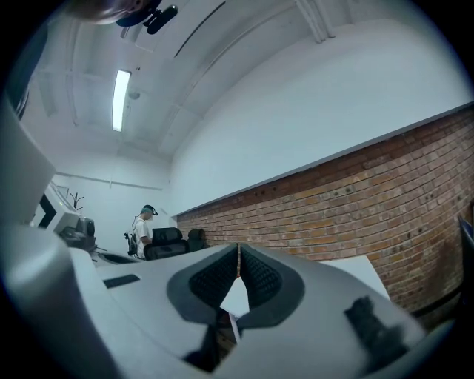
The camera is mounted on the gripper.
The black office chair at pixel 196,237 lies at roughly 149.9 centimetres from the camera.
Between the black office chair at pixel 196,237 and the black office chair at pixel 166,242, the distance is 53.4 centimetres.
